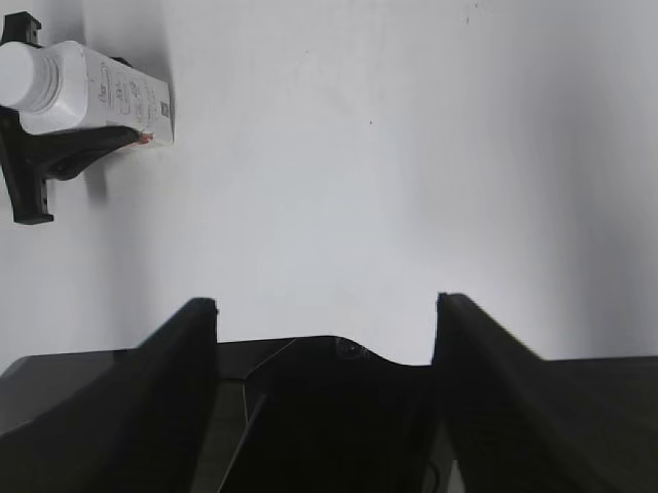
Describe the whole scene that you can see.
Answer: A mostly bare white surface fills the view, with a white bottle and a black object with curved arms around it at the upper left. Below the edge of the white surface the scene is dark. Two blurry black gripper fingers reach in from the bottom corners.
So which is further, the spot at (522, 453) or the spot at (469, 259)?
Answer: The spot at (469, 259).
How far is the spot at (337, 223) from the bottle near (98, 92) (millimetres)?
Answer: Approximately 193 mm.
Depth to the spot at (191, 321), please. Answer in millimetres.
Answer: Approximately 102 mm.
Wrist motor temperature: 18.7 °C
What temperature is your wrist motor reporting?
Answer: 18.7 °C
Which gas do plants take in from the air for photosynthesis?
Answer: Carbon dioxide
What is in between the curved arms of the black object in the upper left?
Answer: A white bottle
How far is the bottle near (98, 92) from where the picture was taken (millimetres)?
Answer: Approximately 357 mm.
